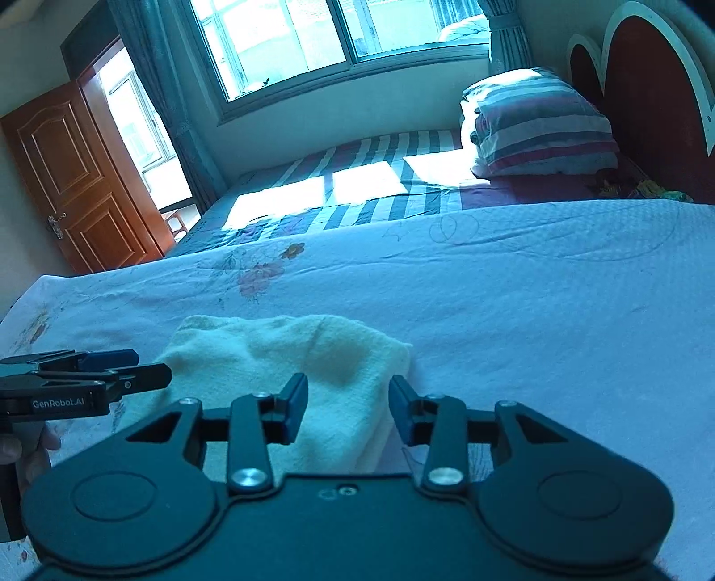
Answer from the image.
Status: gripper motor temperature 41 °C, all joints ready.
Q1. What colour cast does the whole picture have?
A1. A cool blue tint

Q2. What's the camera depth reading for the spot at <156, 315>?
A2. about 0.4 m

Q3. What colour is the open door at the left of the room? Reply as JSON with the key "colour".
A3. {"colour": "brown"}

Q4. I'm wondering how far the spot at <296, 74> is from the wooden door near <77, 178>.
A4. about 1.8 m

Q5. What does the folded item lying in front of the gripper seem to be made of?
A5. Soft, fluffy fabric

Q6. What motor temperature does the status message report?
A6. The gripper motor temperature is reported as 41 °C.

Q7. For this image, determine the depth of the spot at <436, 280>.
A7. about 0.3 m

